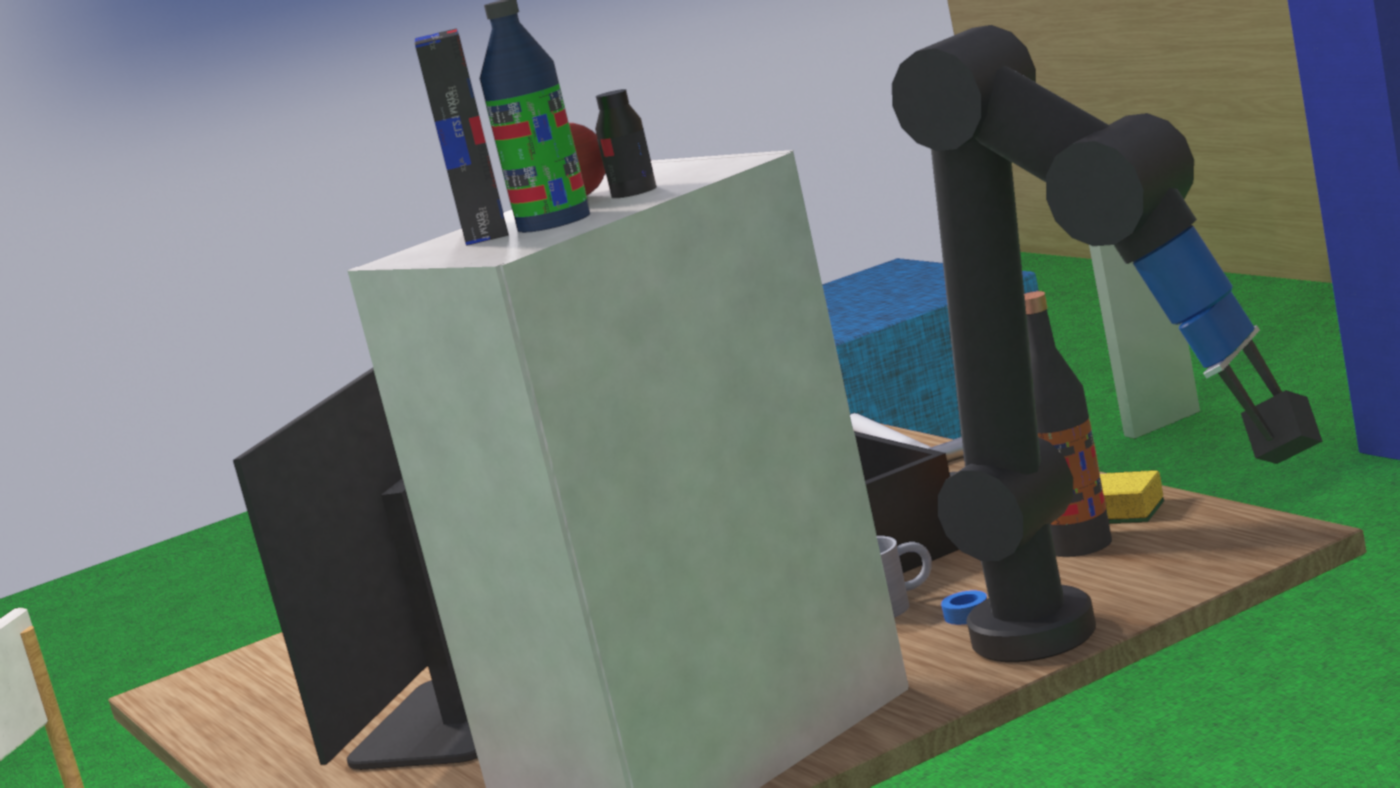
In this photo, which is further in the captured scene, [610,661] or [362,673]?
[362,673]

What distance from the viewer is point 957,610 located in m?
2.447

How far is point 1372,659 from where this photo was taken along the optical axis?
422.7 cm

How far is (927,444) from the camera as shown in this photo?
3125 mm

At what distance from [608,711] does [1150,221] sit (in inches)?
26.24

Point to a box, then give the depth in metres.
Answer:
(461,136), 2.045 metres

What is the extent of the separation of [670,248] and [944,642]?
0.601 m

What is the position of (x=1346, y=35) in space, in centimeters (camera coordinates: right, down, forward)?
(141.7, -78.6, 495.4)

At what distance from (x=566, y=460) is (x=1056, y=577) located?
61.2 cm

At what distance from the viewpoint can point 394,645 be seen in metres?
2.406

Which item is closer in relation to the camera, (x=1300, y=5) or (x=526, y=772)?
(x=526, y=772)

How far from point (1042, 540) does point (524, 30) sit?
29.54 inches

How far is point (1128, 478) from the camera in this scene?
2673 mm

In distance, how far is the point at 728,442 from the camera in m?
2.124

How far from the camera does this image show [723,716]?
2.128m

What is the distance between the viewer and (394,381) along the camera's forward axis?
2089 millimetres

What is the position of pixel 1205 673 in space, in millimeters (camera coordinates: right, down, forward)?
(969, 536, 4334)

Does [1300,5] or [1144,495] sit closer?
[1144,495]
